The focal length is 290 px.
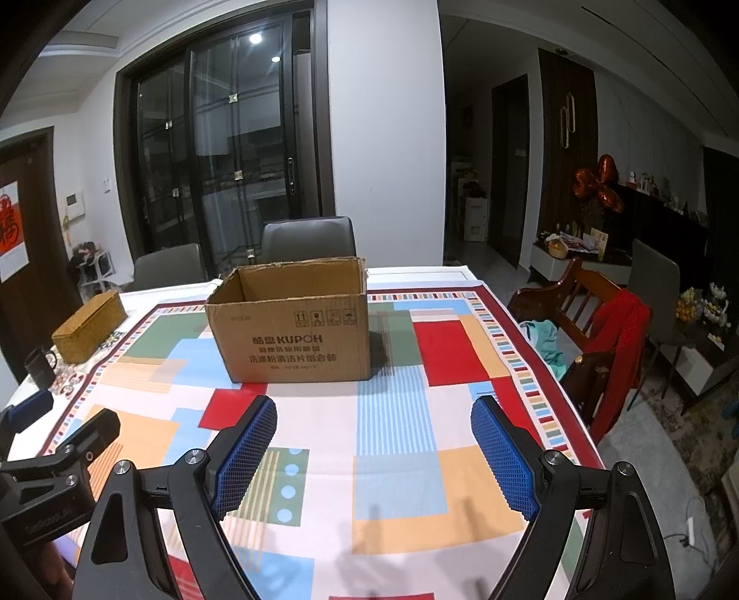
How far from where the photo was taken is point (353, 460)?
31.3cm

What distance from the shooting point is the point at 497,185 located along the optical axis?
2943 mm

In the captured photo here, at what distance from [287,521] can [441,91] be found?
5.520 ft

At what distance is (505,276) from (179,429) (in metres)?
2.784

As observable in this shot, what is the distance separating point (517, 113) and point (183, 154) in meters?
3.066

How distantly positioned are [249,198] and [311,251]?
81.6 centimetres

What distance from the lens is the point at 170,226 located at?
1.571 metres

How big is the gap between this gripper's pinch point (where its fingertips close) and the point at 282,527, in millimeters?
236

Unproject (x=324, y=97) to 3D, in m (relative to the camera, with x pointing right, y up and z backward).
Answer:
(-0.249, 1.127, -1.118)

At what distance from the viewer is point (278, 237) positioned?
41.25 inches

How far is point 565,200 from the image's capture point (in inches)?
78.25

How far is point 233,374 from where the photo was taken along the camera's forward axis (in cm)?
41.4

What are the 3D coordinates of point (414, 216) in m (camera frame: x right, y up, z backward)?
(0.218, 0.549, -1.462)

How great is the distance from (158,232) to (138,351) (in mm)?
1653

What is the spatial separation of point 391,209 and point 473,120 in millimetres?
2808

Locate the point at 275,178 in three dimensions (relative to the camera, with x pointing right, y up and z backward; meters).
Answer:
(-0.565, 0.802, -1.435)

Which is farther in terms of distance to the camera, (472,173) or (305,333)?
(472,173)

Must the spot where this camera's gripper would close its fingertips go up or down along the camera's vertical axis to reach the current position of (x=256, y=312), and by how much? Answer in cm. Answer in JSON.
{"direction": "up", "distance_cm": 4.3}

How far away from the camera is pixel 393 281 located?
750mm

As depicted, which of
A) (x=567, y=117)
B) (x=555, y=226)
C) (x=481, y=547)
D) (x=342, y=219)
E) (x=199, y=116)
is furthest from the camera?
(x=555, y=226)

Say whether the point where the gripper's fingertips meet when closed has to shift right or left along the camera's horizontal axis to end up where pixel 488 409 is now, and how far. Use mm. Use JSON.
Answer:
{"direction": "right", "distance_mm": 43}

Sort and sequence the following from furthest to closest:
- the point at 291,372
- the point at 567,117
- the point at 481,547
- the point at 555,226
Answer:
the point at 555,226 > the point at 567,117 > the point at 291,372 > the point at 481,547

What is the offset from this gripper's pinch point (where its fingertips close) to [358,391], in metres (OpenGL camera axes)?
(-0.024, -0.073, -0.284)

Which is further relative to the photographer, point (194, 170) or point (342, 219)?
point (194, 170)

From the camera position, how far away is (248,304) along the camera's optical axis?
350mm

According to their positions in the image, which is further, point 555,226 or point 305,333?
point 555,226

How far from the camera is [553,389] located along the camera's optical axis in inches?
15.00
